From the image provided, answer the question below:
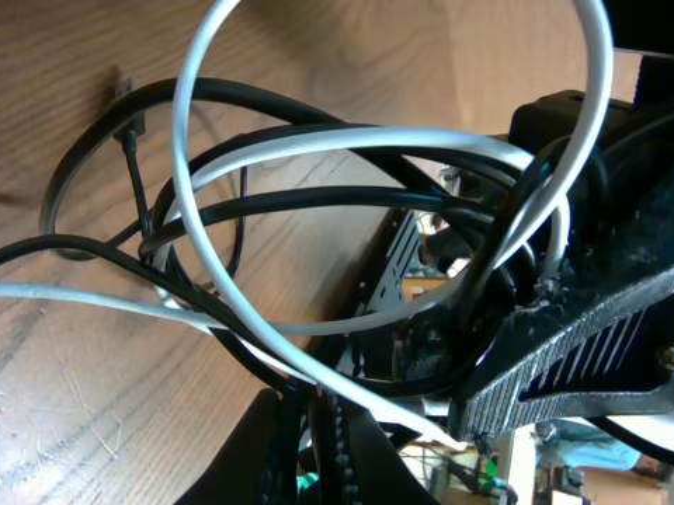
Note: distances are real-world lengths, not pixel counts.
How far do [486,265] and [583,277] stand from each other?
19 mm

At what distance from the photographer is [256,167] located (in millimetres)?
325

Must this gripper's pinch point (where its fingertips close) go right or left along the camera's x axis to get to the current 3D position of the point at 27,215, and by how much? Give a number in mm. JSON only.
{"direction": "left", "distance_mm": 126}

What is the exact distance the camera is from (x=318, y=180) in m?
0.40

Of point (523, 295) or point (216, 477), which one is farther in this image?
point (523, 295)

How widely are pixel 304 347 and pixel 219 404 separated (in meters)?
0.11

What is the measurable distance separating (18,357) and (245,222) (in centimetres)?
16.2

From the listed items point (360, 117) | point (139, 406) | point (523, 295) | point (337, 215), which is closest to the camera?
point (523, 295)

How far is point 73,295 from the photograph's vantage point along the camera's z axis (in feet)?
0.61

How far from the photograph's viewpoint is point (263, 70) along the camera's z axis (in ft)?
1.07

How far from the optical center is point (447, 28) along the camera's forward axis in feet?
2.49

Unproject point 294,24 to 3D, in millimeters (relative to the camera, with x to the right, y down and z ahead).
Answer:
(-35, -181, 360)

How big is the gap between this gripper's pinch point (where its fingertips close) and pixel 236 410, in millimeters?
243

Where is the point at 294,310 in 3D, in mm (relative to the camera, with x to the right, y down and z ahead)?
(-36, 48, 377)

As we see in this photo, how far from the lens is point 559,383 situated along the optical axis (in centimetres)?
9.8

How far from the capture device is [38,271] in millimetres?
191

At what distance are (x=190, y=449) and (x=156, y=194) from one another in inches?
6.22

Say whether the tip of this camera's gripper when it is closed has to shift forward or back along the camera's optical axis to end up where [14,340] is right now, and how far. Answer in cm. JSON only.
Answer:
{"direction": "forward", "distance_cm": 8.8}

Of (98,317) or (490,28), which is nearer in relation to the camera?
(98,317)

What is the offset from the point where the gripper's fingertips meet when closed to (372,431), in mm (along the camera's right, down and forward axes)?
(12, -5, -22)

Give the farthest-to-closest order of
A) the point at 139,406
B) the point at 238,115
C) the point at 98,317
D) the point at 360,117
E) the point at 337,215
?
the point at 360,117 > the point at 337,215 > the point at 238,115 > the point at 139,406 > the point at 98,317

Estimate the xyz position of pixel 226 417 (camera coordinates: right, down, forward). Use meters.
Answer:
(-0.076, 0.113, 0.307)

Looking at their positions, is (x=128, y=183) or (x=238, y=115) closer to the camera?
(x=128, y=183)

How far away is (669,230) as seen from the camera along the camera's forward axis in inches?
3.59

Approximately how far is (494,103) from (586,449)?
2118 millimetres

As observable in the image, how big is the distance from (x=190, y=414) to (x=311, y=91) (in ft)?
0.89

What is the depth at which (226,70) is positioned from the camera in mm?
294
